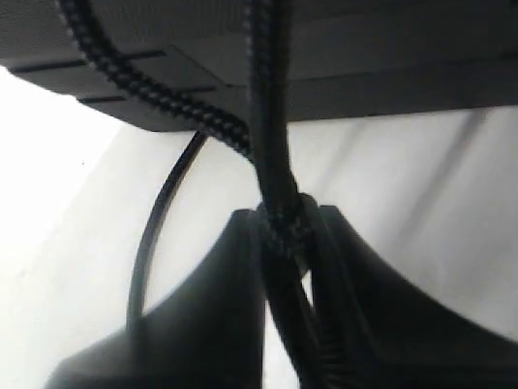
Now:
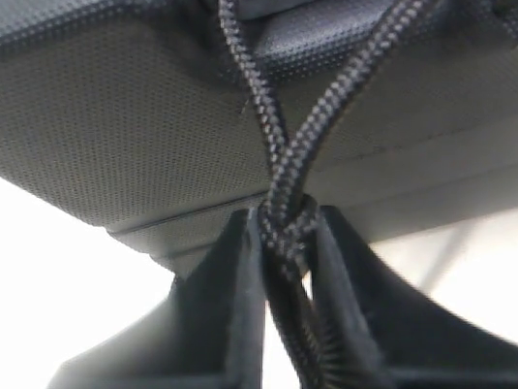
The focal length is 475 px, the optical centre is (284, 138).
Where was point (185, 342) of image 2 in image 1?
on the gripper
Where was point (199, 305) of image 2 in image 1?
on the gripper
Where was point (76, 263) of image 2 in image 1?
[61, 198]
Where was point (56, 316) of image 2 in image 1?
[49, 255]
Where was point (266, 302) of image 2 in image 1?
moved
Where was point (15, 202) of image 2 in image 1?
out of view
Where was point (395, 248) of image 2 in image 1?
[400, 133]
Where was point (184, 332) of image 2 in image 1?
on the gripper
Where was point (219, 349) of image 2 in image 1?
on the gripper
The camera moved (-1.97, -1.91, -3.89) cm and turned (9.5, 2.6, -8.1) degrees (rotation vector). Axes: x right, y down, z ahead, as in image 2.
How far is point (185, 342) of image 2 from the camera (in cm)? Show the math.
In image 1: it moves with the camera, so can't triangulate
Depth by eye ≈ 6.2 cm
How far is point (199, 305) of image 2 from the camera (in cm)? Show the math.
In image 1: it moves with the camera, so can't triangulate
Depth by eye ≈ 7.4 cm
